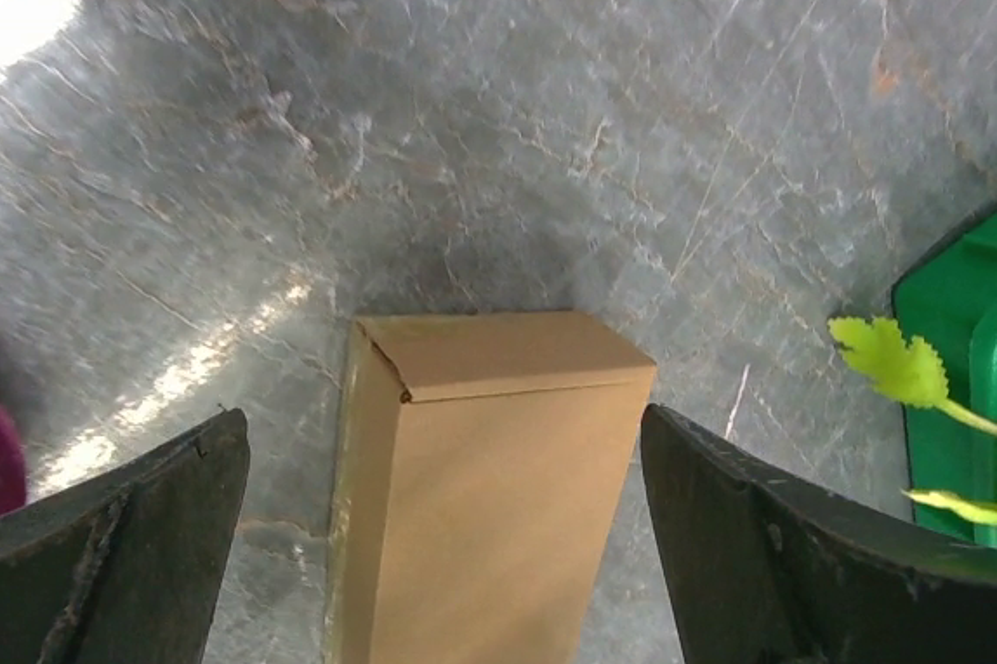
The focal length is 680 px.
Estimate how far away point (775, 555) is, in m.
0.088
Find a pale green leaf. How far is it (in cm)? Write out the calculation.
Position in the image: (905, 372)
Opposite edges: (849, 318), (942, 404)
Size in the image = √((942 − 849)² + (404 − 318)²) = 127 px
Real size ≈ 5.6 cm
Depth = focal length × real size / size in the image = 680 × 5.6 / 127 = 30.0 cm
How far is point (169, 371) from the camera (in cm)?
21.9
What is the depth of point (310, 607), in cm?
28.5
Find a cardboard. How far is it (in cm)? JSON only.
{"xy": [488, 426], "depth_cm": 21.0}
